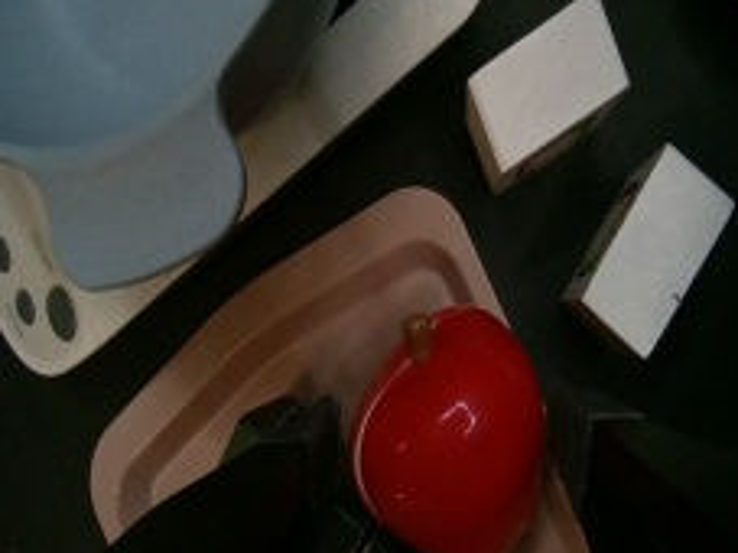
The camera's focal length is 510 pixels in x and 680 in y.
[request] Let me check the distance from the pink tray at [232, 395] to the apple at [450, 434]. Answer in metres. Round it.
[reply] Straight line: 0.09 m.
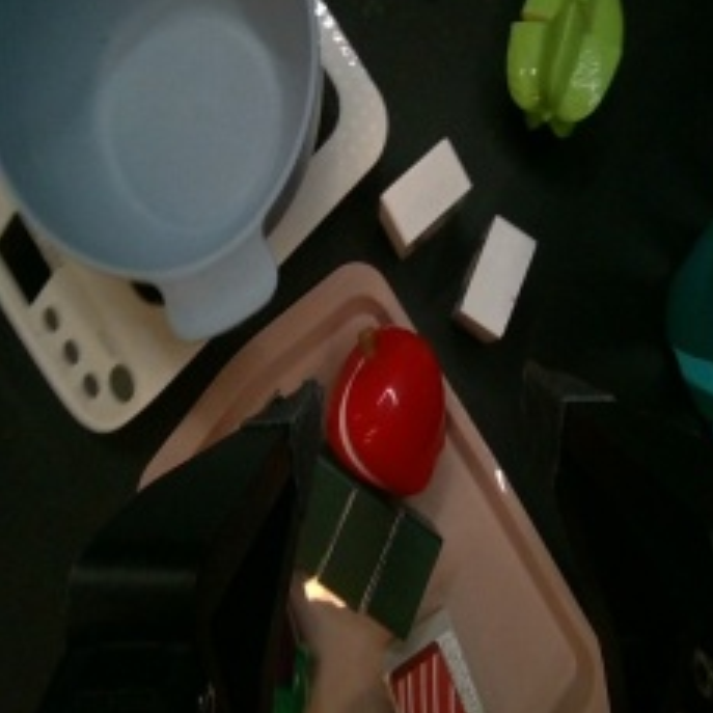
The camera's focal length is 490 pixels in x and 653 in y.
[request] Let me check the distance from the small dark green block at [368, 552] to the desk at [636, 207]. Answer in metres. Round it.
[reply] Straight line: 0.18 m.
